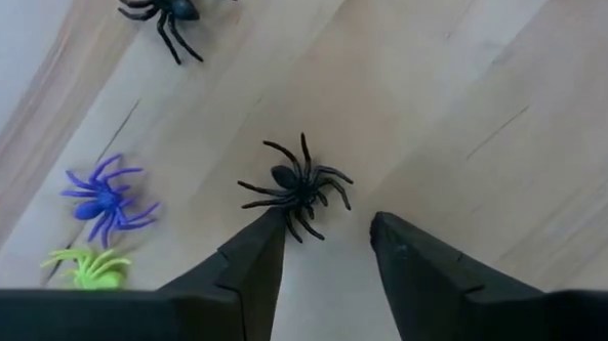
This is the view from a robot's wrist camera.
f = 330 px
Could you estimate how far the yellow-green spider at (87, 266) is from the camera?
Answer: Estimated at 11.6 centimetres.
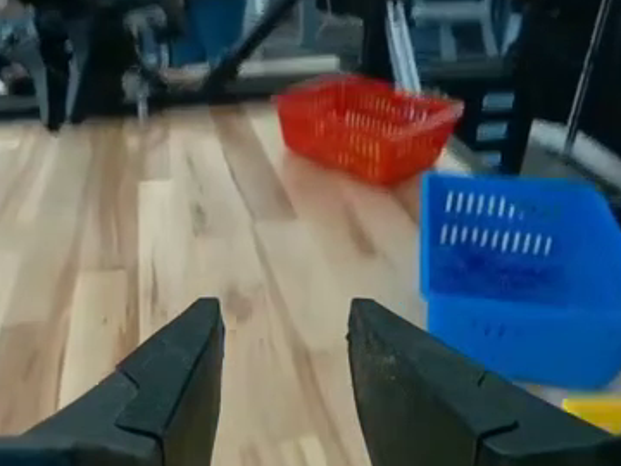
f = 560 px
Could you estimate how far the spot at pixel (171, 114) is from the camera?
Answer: Estimated at 68.4 centimetres.
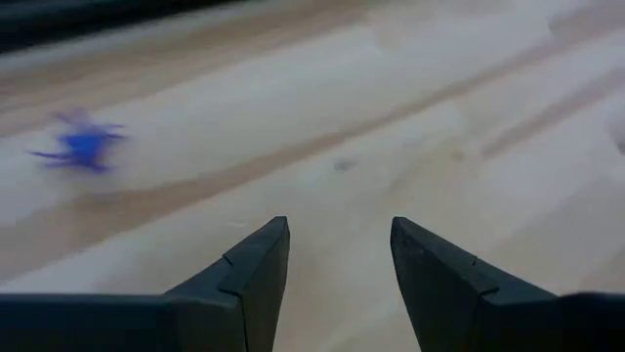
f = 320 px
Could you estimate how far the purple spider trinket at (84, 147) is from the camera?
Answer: Estimated at 14.0 centimetres.
